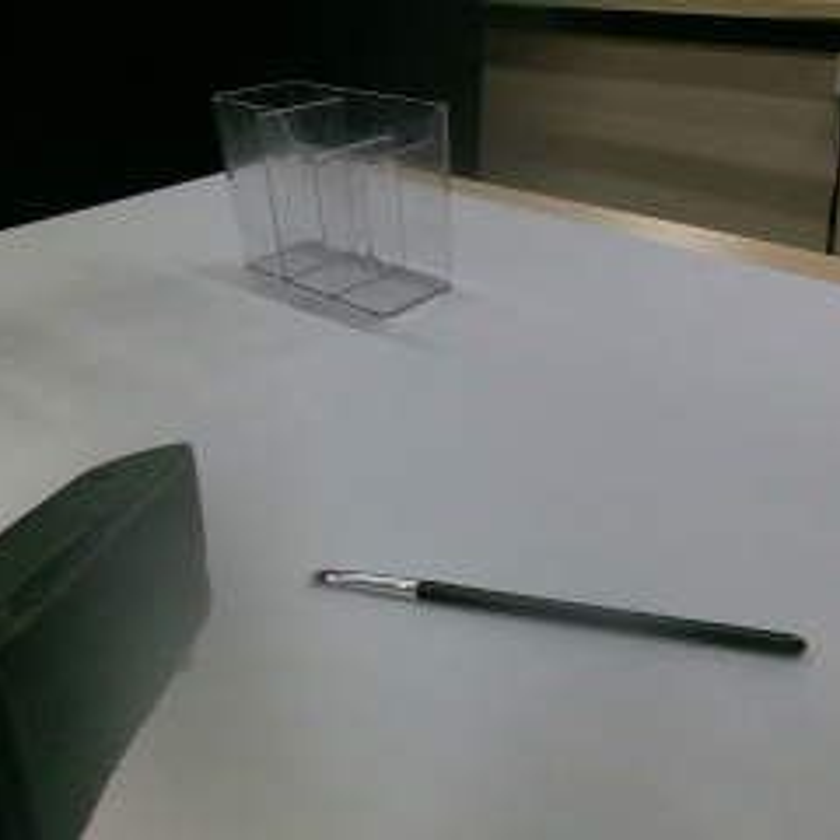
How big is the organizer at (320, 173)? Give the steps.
Real size: about 12.3 cm
Opposite edges: (332, 89), (332, 295)
Size in the image = 295 - 89 = 206 px
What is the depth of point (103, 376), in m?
0.36
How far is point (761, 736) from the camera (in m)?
0.20
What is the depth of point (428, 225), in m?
0.41
